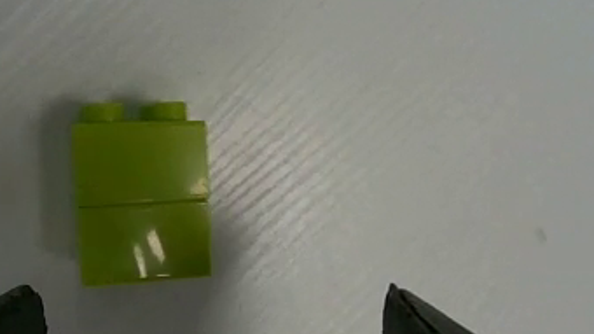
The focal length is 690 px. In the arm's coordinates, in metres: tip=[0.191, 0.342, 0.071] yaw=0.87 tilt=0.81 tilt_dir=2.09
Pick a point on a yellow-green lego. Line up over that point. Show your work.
Yellow-green lego: at (140, 170)
Spot straight below the gripper: (181, 281)
Gap right in the image ≈ -0.010 m
Gap up in the image ≈ 0.027 m
Image right, in the arm's axes = (cos(yaw), sin(yaw)) = (cos(0.87), sin(0.87)) = (0.645, 0.764)
Image up, in the arm's axes = (-sin(yaw), cos(yaw)) = (-0.764, 0.645)
Move = gap right × image right + gap up × image up = -0.010 × (0.645, 0.764) + 0.027 × (-0.764, 0.645) = (-0.027, 0.010) m
Goal = tip + move = (0.191, 0.342) + (-0.027, 0.010) = (0.164, 0.352) m
Length of the move = √((-0.027)² + 0.010²) = 0.029 m
Lined up to begin with (within 0.02 m)? 0.029 ≥ 0.02, so no
